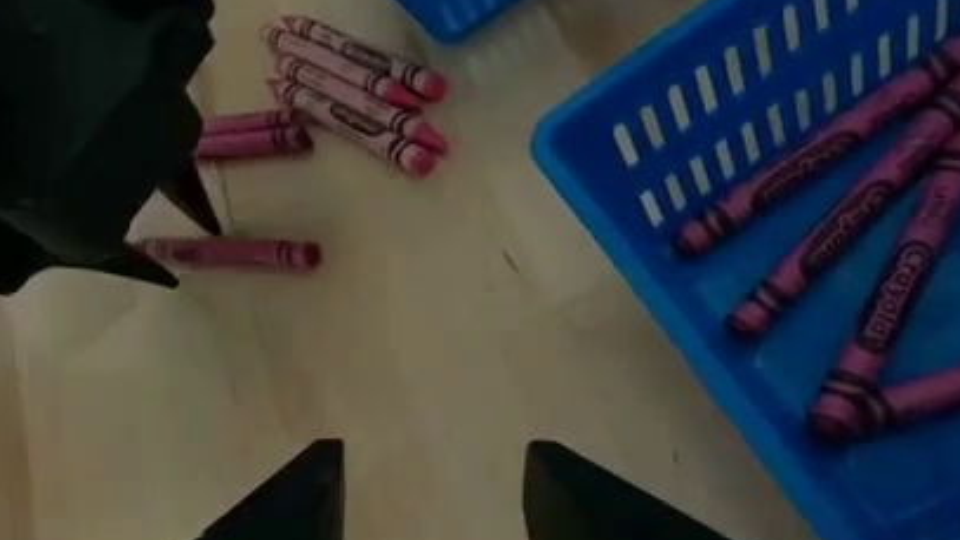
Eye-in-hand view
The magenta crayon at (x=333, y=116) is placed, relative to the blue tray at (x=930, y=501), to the left in this shot.
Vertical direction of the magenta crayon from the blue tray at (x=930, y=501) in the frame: up
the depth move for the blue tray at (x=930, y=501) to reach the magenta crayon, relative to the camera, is farther
